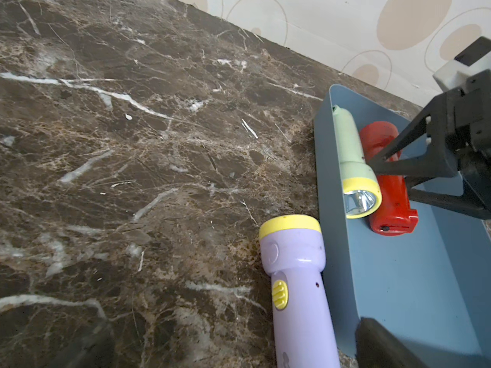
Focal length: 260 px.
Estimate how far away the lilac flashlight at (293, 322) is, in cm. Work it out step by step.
Real size ≈ 3.5 cm
Opposite edges: (274, 326), (329, 315)
Size in the image = √((329 − 274)² + (326 − 315)²) = 56 px
Depth = focal length × real size ÷ size in the image = 260 × 3.5 ÷ 56 = 16.2 cm
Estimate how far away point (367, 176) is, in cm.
23.6
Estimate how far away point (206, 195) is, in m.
0.214
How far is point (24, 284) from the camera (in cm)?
14.2
